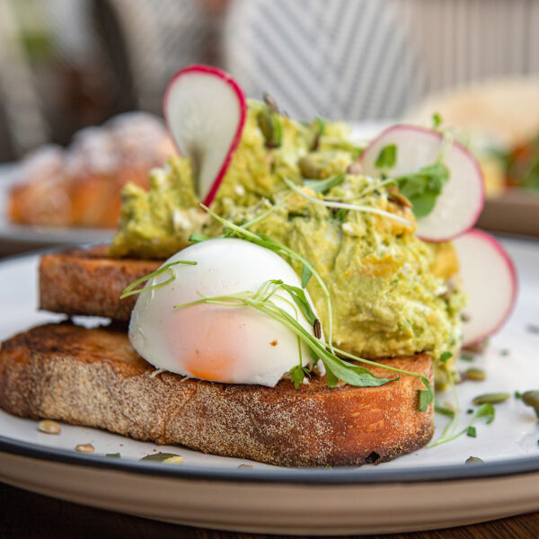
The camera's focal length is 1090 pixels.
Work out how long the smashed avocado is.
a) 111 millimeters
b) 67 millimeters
a
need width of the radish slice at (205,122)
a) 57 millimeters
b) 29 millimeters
b
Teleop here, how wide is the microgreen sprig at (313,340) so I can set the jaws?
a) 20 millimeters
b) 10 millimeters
a
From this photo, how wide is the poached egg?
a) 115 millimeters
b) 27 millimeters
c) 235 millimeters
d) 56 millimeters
d
